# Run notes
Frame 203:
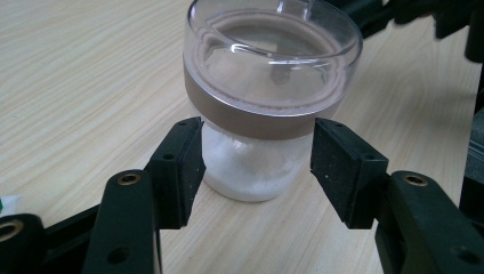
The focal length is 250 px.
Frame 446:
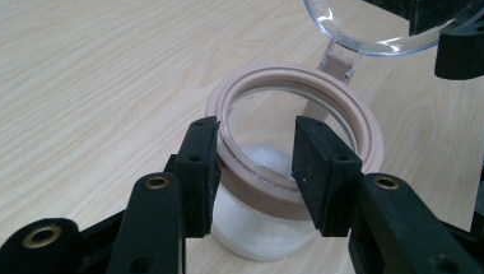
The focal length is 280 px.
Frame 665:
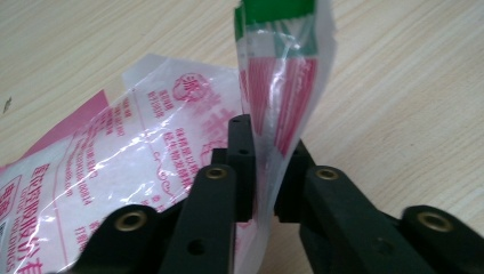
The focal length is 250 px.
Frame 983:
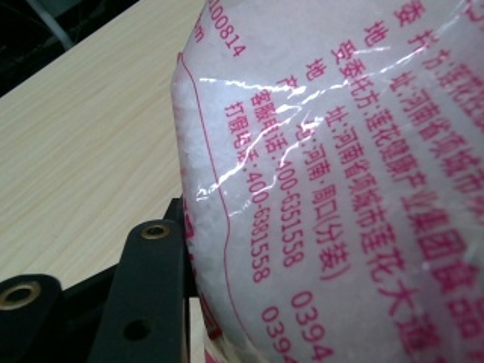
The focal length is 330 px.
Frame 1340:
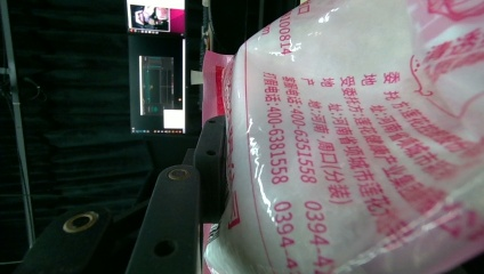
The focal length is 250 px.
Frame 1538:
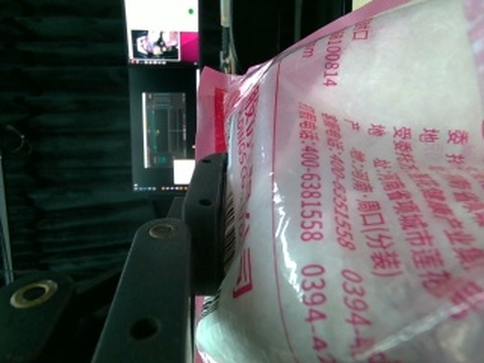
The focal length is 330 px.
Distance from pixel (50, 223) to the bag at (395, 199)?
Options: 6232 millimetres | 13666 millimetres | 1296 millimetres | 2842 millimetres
2842 millimetres
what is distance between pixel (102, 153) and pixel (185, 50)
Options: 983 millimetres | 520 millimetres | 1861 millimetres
983 millimetres
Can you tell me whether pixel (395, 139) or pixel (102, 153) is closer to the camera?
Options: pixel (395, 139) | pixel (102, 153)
pixel (395, 139)
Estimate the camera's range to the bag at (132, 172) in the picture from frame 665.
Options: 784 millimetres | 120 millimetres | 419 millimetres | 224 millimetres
120 millimetres
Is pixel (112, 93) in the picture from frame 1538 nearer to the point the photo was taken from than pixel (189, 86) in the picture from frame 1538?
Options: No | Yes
No
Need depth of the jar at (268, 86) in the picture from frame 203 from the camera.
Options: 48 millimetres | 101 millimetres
101 millimetres
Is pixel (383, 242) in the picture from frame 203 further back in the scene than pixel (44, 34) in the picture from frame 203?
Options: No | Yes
No
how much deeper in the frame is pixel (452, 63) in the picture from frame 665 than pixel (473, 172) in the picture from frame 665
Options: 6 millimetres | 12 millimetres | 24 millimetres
24 millimetres
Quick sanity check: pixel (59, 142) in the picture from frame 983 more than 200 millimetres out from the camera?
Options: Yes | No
Yes
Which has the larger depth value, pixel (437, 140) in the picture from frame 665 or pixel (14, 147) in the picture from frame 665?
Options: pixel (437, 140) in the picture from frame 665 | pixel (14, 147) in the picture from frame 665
pixel (14, 147) in the picture from frame 665
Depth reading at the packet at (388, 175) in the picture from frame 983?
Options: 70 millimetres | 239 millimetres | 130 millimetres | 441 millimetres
70 millimetres
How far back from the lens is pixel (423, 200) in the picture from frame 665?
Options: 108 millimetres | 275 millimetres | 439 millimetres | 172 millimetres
108 millimetres
